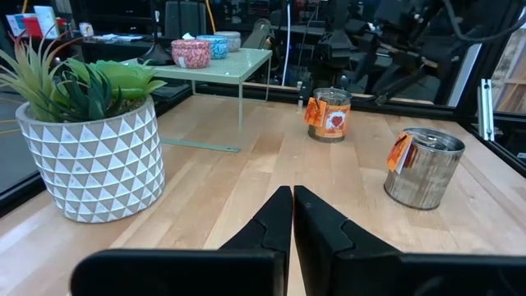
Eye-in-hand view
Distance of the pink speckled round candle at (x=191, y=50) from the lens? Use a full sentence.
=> In camera coordinates, the pink speckled round candle at (x=191, y=50) has a depth of 41.5 centimeters.
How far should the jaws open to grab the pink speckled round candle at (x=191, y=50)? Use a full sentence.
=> The pink speckled round candle at (x=191, y=50) measures 4.2 centimeters across.
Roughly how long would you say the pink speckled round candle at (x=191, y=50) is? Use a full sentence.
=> Along its longest axis, the pink speckled round candle at (x=191, y=50) measures 6.2 centimeters.
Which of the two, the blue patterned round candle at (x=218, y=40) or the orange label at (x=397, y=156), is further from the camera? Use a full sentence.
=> Of the pair the blue patterned round candle at (x=218, y=40) and the orange label at (x=397, y=156), the one farther out is the blue patterned round candle.
